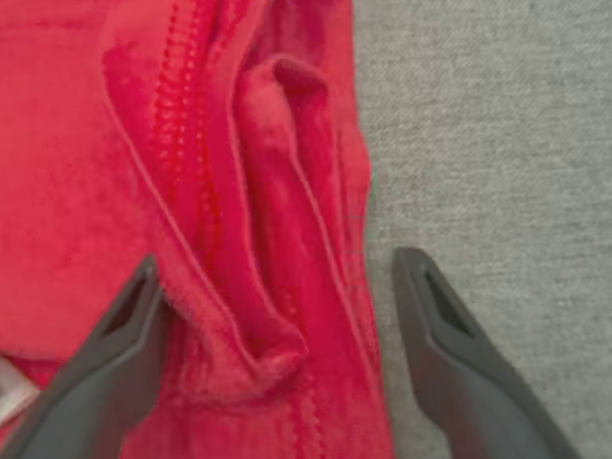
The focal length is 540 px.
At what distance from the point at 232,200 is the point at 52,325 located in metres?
0.045

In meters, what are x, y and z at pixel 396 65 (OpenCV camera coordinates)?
(0.019, -0.035, 0.116)

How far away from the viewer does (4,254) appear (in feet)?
0.361

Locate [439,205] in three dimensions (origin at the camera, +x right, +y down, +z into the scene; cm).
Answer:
(2.6, -0.5, 10.6)

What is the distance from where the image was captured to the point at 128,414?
79 millimetres

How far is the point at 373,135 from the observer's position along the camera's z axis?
112 mm

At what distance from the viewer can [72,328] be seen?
3.97 inches

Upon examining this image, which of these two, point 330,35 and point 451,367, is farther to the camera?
point 330,35

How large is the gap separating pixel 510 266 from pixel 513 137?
0.086ft

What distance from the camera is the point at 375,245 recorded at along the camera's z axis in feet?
0.344

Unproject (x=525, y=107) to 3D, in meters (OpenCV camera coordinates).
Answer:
(0.044, -0.025, 0.111)

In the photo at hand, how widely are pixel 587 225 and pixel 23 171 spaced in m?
0.117

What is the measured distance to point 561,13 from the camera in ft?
0.384

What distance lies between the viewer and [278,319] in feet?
0.301

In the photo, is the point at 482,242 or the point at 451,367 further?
the point at 482,242

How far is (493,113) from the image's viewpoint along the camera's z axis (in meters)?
0.111

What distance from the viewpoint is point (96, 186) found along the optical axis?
0.363ft

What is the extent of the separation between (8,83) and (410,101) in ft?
0.311

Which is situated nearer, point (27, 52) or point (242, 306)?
point (242, 306)

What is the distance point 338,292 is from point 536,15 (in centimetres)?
7.5

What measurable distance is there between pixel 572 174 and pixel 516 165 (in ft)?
0.034
